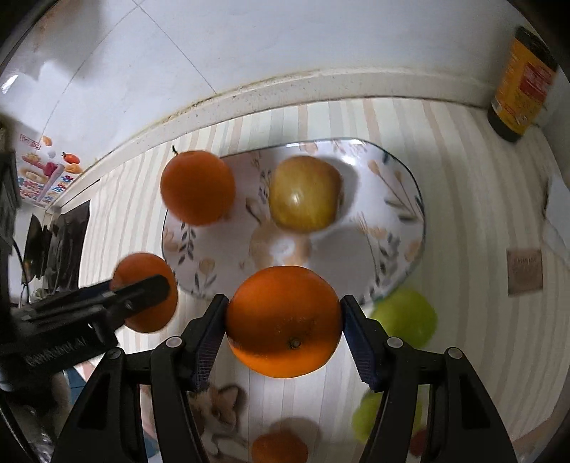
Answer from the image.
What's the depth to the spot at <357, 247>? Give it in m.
about 0.194 meters
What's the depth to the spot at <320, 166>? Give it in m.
about 0.158 meters
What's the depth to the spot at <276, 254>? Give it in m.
about 0.218 meters
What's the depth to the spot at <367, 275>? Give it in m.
about 0.182 meters
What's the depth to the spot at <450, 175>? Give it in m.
about 0.182 meters
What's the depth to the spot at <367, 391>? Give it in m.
about 0.165 meters
